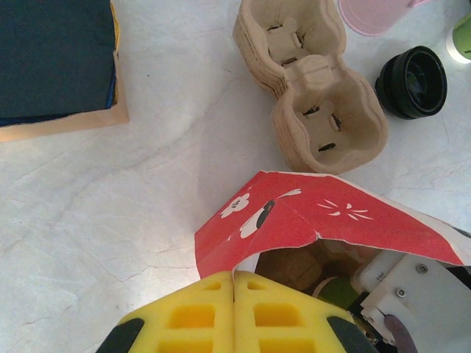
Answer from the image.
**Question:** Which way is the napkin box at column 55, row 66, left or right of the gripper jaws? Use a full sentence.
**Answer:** With the gripper as reference, the napkin box at column 55, row 66 sits to the left.

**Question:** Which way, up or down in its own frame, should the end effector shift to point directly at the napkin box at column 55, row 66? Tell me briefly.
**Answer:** Go up.

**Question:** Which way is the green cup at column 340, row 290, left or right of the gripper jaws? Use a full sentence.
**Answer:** With the gripper as reference, the green cup at column 340, row 290 sits to the right.

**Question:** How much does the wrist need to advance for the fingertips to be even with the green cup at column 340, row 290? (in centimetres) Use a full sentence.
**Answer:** The gripper's remaining advance to be level with the green cup at column 340, row 290 is 13.2 centimetres.

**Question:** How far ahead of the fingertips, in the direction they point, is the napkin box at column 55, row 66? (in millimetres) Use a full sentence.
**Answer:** The fingertips would draw even with the napkin box at column 55, row 66 after a forward move of 248 millimetres.

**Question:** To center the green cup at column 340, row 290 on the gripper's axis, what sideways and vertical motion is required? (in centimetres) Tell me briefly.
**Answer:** Shift 10.4 centimetres right and 14.7 centimetres down.

